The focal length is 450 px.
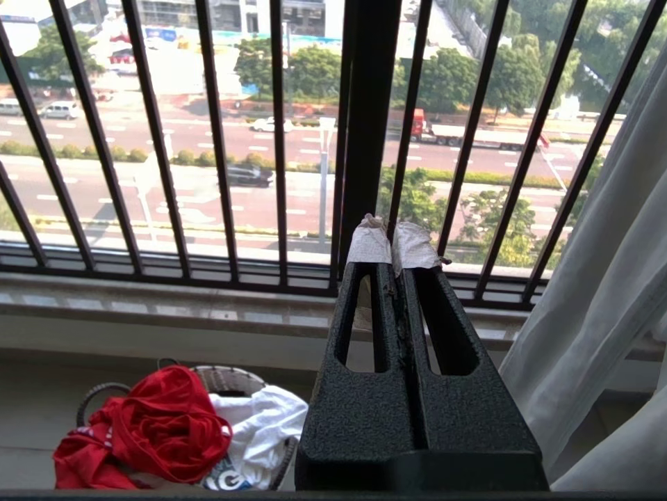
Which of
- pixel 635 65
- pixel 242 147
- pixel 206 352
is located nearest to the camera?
pixel 635 65

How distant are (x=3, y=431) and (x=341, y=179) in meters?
1.106

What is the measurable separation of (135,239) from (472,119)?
0.845m

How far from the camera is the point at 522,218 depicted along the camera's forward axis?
1.054 m

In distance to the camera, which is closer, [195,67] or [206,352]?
[195,67]

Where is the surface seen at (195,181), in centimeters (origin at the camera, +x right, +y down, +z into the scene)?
(-31.5, -15.8, 106.0)

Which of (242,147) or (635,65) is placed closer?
(635,65)

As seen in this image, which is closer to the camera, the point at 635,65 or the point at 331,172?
the point at 635,65

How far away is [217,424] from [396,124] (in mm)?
690

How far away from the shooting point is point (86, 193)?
1.107 meters

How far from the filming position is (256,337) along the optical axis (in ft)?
4.011

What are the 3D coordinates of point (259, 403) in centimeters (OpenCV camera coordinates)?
(-14.7, 30.6, 91.7)

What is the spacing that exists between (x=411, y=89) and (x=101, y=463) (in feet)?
2.822

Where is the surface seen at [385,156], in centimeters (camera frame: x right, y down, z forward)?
(11.6, -20.8, 100.1)

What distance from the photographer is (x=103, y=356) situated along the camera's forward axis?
1338 mm

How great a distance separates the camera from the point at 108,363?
1.355 meters

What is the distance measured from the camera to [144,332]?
124.4cm

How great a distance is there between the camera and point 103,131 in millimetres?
984

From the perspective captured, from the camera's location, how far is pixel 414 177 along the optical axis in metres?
1.010

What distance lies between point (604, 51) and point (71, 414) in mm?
1517

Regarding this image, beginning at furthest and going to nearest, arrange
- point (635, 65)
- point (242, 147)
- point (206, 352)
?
point (206, 352) > point (242, 147) > point (635, 65)

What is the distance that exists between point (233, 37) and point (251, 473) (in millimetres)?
791

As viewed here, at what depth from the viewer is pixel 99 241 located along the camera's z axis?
121.0 centimetres
